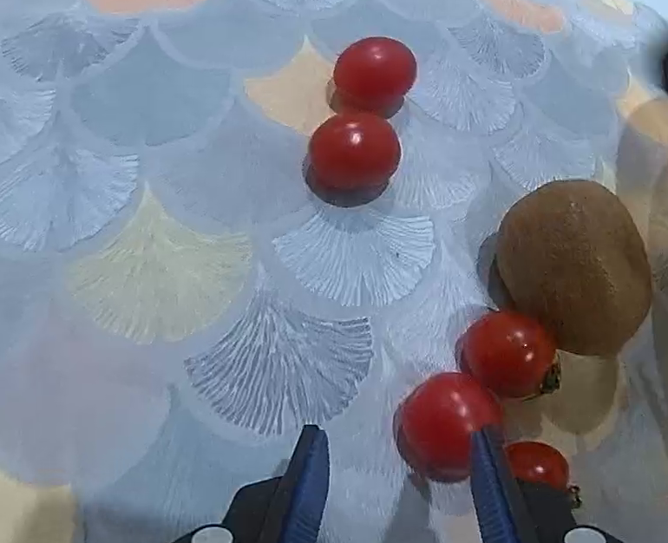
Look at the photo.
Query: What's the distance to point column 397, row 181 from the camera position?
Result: About 19.2 cm.
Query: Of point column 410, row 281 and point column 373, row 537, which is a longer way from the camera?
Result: Point column 410, row 281.
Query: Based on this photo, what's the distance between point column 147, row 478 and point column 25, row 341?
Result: About 5.4 cm.
